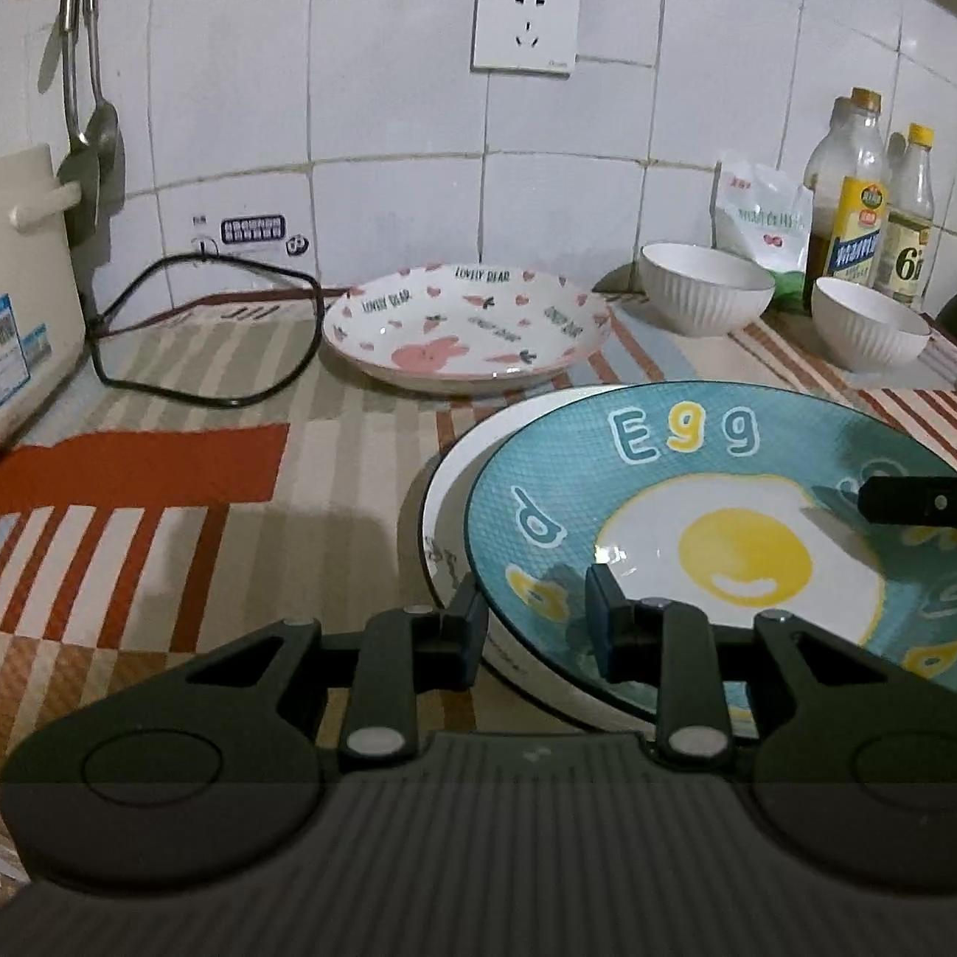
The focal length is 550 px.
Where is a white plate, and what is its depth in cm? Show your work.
Location: (439, 329)
Opposite edges: (326, 326), (609, 333)
Size in the image = √((609 − 326)² + (333 − 326)²) = 283 px
Actual size ≈ 19.1 cm
Depth = focal length × actual size ÷ size in the image = 550 × 19.1 ÷ 283 = 37.1 cm
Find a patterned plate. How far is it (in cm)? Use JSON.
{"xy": [713, 495], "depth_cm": 22.4}
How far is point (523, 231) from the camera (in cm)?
47.2
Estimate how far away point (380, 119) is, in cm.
38.4
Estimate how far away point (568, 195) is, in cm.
45.8
